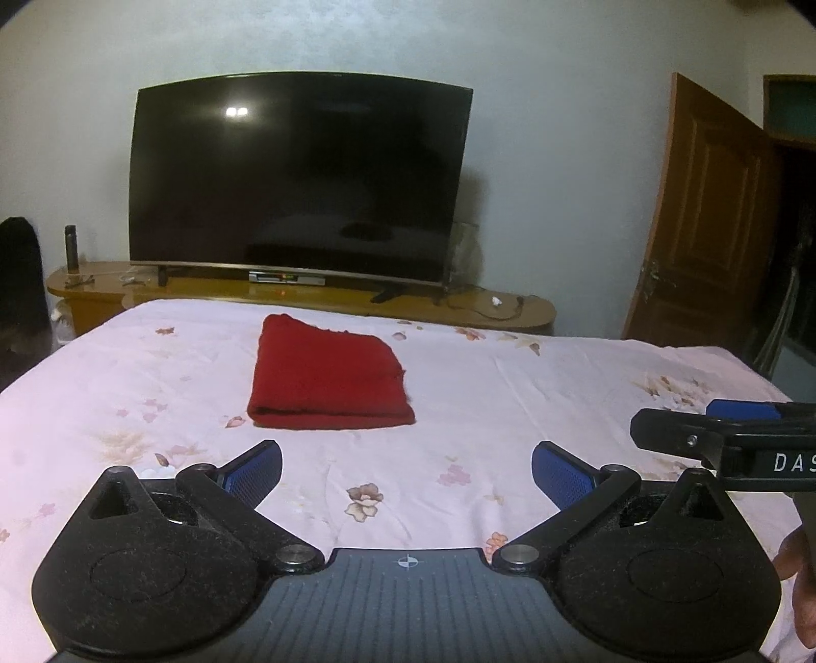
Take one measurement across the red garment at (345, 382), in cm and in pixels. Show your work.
Actual span: about 21.4 cm
Edges: (254, 367), (405, 393)
Span in pixels = sqrt((405 - 254)^2 + (393 - 367)^2) = 153 px
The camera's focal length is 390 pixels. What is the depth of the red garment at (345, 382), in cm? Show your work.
Depth = focal length * actual span / span in pixels = 390 * 21.4 / 153 = 54.5 cm
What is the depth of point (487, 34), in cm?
112.2
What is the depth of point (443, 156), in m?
1.11
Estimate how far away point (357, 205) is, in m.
1.17
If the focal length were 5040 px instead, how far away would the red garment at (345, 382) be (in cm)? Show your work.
Depth = focal length * actual span / span in pixels = 5040 * 21.4 / 153 = 704.9 cm
